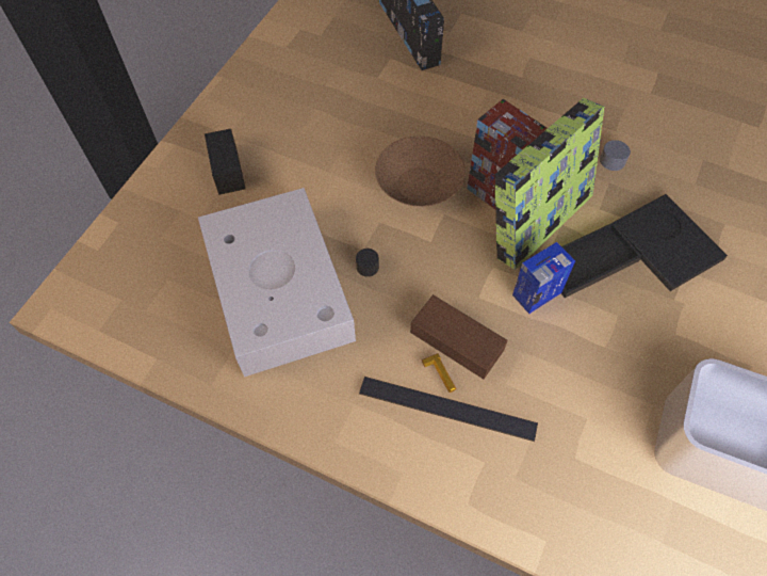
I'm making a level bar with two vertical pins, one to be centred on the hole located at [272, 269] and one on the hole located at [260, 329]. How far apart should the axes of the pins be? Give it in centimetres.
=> 7.3 cm
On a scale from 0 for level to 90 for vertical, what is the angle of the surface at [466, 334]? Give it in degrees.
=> 0 deg
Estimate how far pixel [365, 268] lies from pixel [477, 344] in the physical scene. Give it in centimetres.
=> 15.4 cm
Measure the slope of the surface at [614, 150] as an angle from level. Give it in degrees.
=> 1 deg
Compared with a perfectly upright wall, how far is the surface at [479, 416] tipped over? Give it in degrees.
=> 90 deg
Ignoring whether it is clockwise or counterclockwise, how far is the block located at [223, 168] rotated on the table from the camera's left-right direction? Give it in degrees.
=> 75 deg
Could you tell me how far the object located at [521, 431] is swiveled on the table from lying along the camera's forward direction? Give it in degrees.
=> 73 deg
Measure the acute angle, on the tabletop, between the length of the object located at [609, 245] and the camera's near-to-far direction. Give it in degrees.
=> 63 deg
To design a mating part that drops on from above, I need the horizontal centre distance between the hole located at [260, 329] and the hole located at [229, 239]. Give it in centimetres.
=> 12.0 cm
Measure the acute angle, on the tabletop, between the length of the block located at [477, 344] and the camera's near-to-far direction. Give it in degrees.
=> 53 deg
